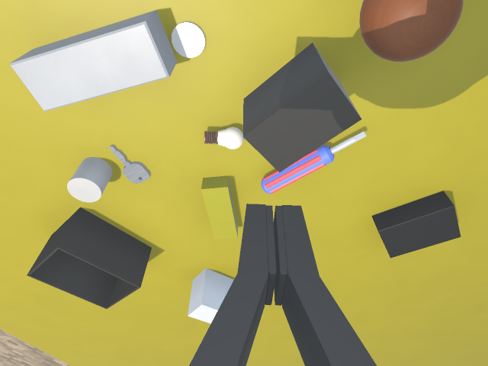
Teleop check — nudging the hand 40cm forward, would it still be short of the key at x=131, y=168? no
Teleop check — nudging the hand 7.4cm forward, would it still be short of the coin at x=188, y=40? yes
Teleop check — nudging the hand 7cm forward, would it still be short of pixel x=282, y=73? yes
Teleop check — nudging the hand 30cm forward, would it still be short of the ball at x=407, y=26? no
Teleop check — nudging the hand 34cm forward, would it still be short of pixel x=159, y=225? no
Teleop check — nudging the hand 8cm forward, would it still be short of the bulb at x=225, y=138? yes
